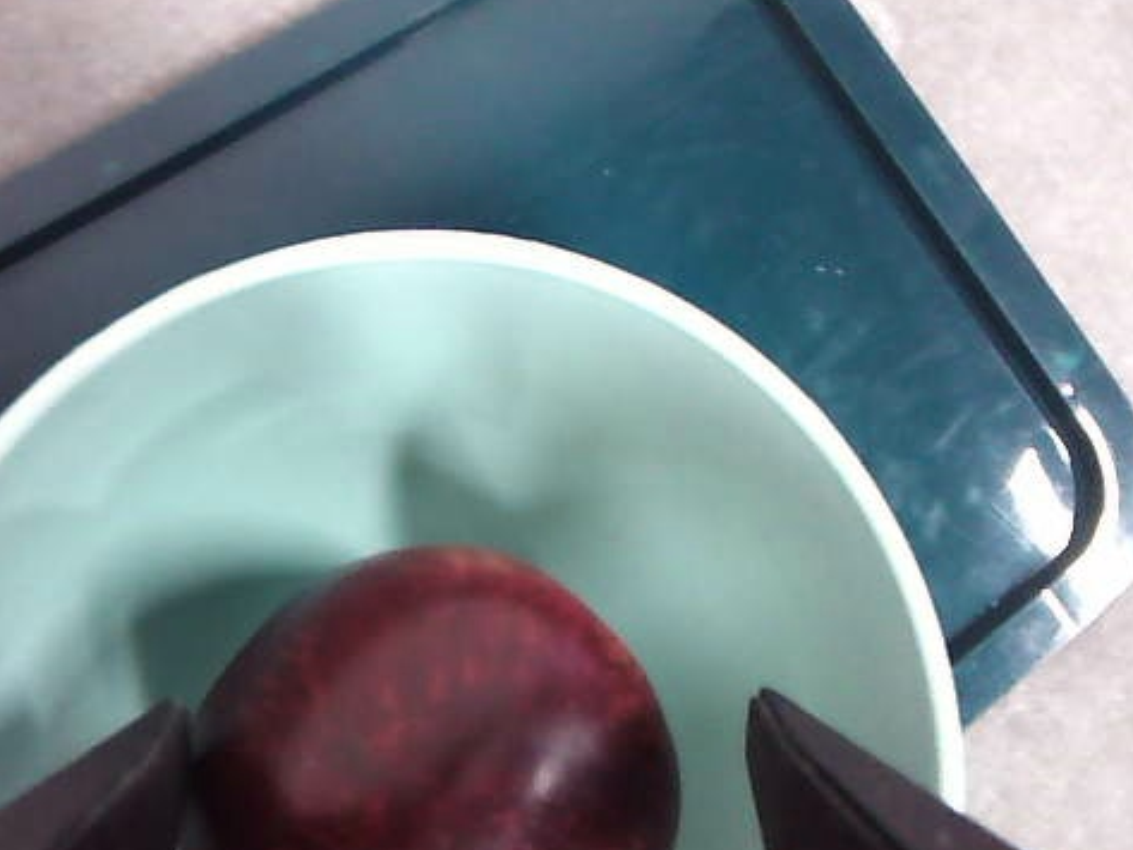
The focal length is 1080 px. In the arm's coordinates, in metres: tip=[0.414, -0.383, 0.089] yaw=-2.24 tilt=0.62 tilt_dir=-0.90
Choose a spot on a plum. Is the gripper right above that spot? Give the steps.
Plum: at (432, 791)
Where the gripper would land: (481, 726)
Gap right in the picture ~ -0.008 m
Gap up in the picture ~ -0.006 m
Picture right, in the arm's axes = (cos(yaw), sin(yaw)) = (cos(-2.24), sin(-2.24)) = (-0.620, -0.784)
Picture up, in the arm's axes = (-sin(yaw), cos(yaw)) = (0.784, -0.620)
Move = gap right * picture right + gap up * picture up = -0.008 * (-0.620, -0.784) + (-0.006) * (0.784, -0.620) = (0.000, 0.010) m
Goal = tip + move = (0.414, -0.383) + (0.000, 0.010) = (0.414, -0.373) m
Length of the move = sqrt(0.000**2 + 0.010**2) = 0.010 m
Lined up (within 0.02 m)? 0.010 < 0.02, so yes
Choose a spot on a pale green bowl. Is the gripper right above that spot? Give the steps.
Pale green bowl: at (717, 444)
Where the gripper would land: (481, 726)
Gap right in the picture ~ 0.033 m
Gap up in the picture ~ 0.036 m
Picture right, in the arm's axes = (cos(yaw), sin(yaw)) = (cos(-2.24), sin(-2.24)) = (-0.620, -0.784)
Picture up, in the arm's axes = (-sin(yaw), cos(yaw)) = (0.784, -0.620)
Move = gap right * picture right + gap up * picture up = 0.033 * (-0.620, -0.784) + 0.036 * (0.784, -0.620) = (0.008, -0.048) m
Goal = tip + move = (0.414, -0.383) + (0.008, -0.048) = (0.422, -0.431) m
Length of the move = sqrt(0.008**2 + (-0.048)**2) = 0.049 m
Lined up (within 0.02 m)? 0.049 >= 0.02, so no
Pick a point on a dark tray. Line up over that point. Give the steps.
Dark tray: at (841, 152)
Where the gripper would land: (481, 726)
Gap right in the picture ~ 0.077 m
Gap up in the picture ~ 0.106 m
Picture right, in the arm's axes = (cos(yaw), sin(yaw)) = (cos(-2.24), sin(-2.24)) = (-0.620, -0.784)
Picture up, in the arm's axes = (-sin(yaw), cos(yaw)) = (0.784, -0.620)
Move = gap right * picture right + gap up * picture up = 0.077 * (-0.620, -0.784) + 0.106 * (0.784, -0.620) = (0.035, -0.126) m
Goal = tip + move = (0.414, -0.383) + (0.035, -0.126) = (0.449, -0.509) m
Length of the move = sqrt(0.035**2 + (-0.126)**2) = 0.131 m
Lined up before the move (within 0.02 m)? 0.131 >= 0.02, so no
